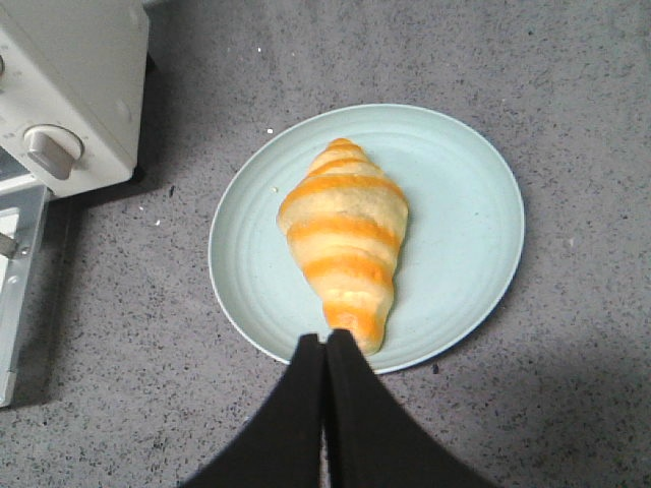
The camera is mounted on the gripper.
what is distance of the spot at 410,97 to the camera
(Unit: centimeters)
40.1 cm

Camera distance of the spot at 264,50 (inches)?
18.9 in

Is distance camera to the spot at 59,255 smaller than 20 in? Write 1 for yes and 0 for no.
1

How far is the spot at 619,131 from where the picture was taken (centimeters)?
34.0 cm

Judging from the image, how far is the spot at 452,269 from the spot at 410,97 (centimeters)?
16.1 cm

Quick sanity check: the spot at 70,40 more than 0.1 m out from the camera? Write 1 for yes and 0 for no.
1

